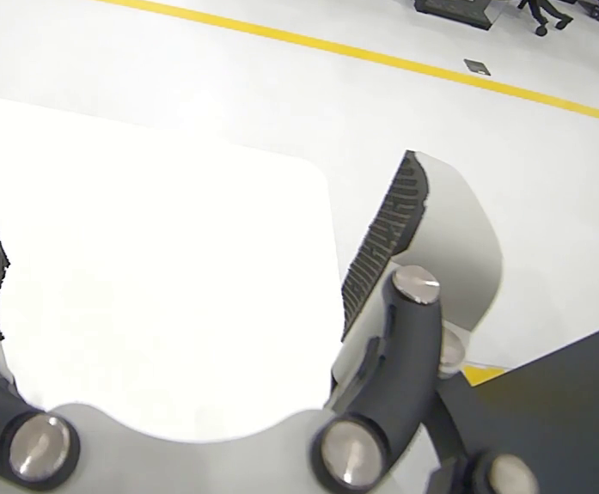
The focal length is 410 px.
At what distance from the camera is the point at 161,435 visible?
0.28 m

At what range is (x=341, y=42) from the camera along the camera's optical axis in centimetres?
196.7

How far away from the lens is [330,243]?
41.1cm

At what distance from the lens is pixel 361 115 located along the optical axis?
5.542ft

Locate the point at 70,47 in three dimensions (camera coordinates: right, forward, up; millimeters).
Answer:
(-897, 1364, 764)

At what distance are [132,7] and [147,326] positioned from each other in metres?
1.86

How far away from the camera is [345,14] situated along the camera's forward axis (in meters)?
2.15

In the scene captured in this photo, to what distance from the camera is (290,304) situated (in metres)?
0.36

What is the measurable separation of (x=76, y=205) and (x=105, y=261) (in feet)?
0.21

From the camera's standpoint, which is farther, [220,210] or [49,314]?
[220,210]

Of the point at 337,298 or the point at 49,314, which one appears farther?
the point at 337,298

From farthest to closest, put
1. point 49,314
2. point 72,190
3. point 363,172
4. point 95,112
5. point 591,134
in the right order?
point 591,134 → point 363,172 → point 95,112 → point 72,190 → point 49,314

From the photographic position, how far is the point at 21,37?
130.9 centimetres

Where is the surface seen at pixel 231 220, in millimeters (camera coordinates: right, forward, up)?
(-67, 384, 22)

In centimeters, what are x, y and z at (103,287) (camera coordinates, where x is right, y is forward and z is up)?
(-15.6, 30.8, -3.6)

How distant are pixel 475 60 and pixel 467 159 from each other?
88.7 centimetres

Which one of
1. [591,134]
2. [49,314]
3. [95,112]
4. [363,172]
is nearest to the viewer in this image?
[49,314]

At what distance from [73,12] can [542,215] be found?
6.764ft

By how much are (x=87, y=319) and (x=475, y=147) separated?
1809mm

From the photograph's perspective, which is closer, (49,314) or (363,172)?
(49,314)

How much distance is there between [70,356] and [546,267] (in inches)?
62.87

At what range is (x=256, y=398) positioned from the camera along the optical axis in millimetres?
312

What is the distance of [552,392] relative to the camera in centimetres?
86.1
